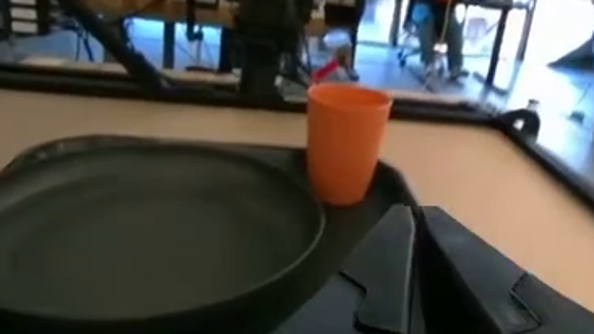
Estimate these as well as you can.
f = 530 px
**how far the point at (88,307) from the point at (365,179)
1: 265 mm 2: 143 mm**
1

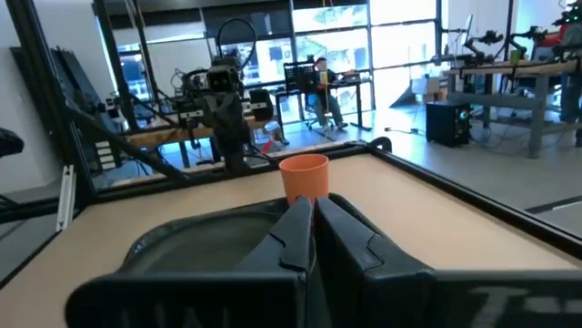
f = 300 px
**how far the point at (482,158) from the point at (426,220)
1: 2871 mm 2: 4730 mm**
1

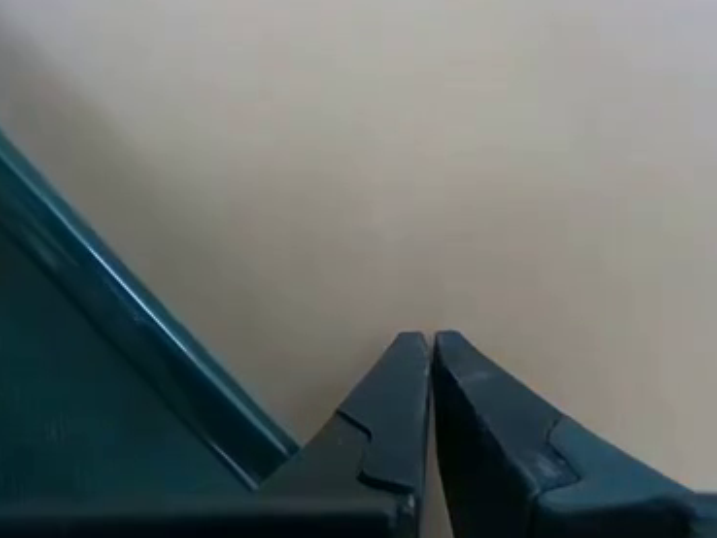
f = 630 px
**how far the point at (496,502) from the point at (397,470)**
14 mm

